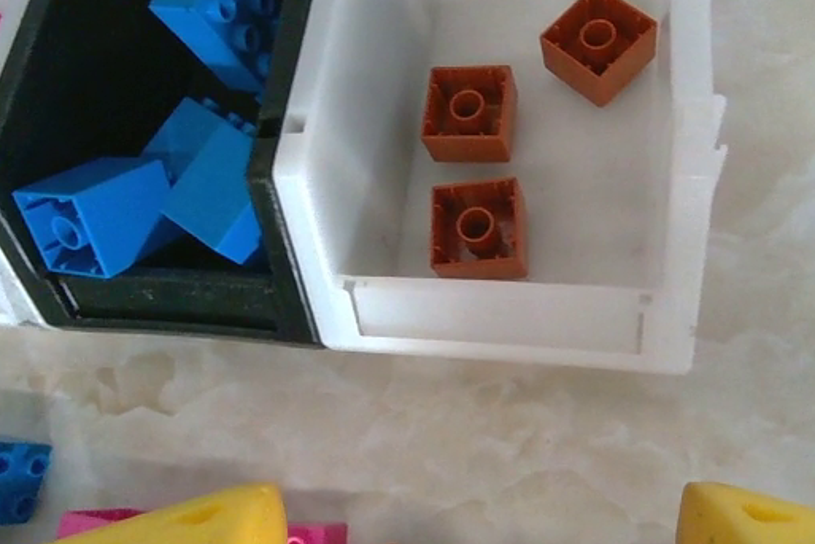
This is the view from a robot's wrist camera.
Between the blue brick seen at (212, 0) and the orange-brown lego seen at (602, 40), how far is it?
~14.1cm.

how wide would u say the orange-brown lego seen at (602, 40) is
~3.6cm.

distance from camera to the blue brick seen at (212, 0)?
~20.9cm.

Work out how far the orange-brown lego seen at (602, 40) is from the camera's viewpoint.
~24.0cm.

